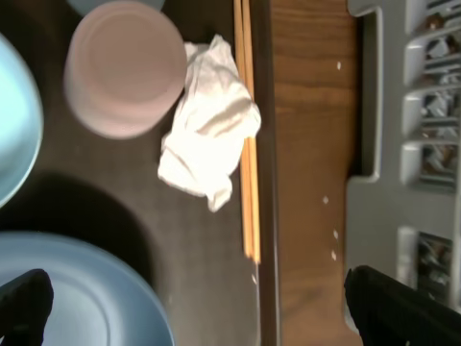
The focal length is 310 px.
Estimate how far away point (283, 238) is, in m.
0.295
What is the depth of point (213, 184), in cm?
24.0
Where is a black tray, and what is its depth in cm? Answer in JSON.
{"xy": [94, 197], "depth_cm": 23.3}
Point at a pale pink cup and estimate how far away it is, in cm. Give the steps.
Position in the image: (126, 63)
Endpoints: (68, 56), (182, 84)
Apparent size = sqrt((182 - 68)**2 + (84 - 56)**2) = 117 px
Physical size ~ 5.5 cm
Depth = focal length * physical size / apparent size = 310 * 5.5 / 117 = 14.6 cm
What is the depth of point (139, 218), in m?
0.245
